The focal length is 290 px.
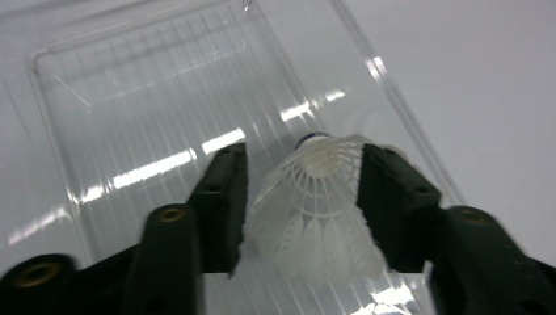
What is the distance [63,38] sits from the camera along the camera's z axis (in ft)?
0.605

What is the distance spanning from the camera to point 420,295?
162mm

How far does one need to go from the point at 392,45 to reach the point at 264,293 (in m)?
0.187

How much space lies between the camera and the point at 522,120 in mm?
197

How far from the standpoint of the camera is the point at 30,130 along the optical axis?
0.168 metres

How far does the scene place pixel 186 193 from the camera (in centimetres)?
16.7

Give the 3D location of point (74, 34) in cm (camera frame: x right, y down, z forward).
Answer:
(-13.4, -8.1, 18.6)

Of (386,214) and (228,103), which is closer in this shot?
(386,214)

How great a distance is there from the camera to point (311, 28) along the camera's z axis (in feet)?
0.665

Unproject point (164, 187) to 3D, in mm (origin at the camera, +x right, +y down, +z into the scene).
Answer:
(-67, 17, 167)

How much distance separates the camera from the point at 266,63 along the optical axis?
0.193 meters

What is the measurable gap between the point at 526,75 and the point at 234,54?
213 millimetres

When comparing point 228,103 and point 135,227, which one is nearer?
point 135,227

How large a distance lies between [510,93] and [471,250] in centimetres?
20.3

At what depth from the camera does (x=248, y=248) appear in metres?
0.162

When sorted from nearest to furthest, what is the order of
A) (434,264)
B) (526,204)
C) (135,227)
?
(434,264), (135,227), (526,204)

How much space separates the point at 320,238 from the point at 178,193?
3.40 inches
